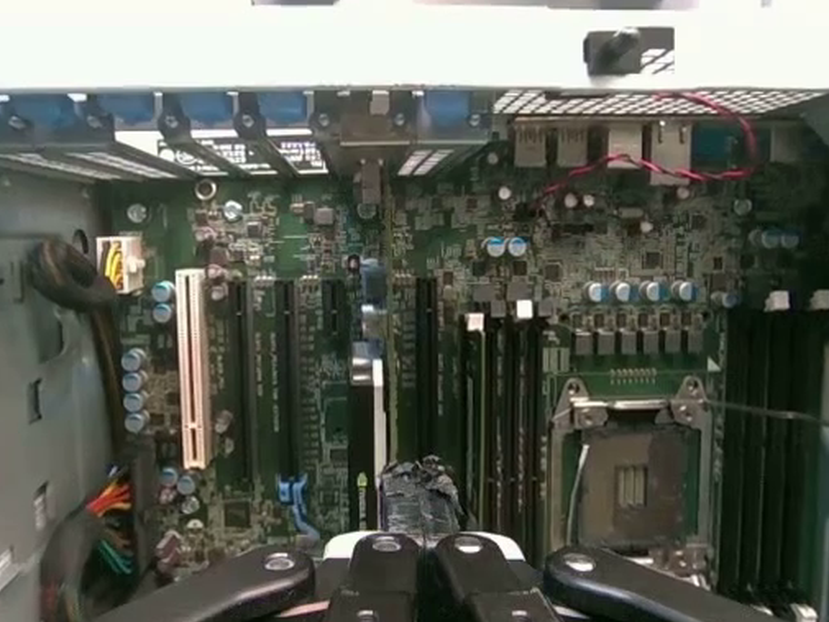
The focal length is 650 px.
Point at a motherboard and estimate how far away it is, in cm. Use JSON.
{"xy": [508, 322], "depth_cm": 28.5}
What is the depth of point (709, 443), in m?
0.300
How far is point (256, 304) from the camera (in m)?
0.286
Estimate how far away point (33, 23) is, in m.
0.130
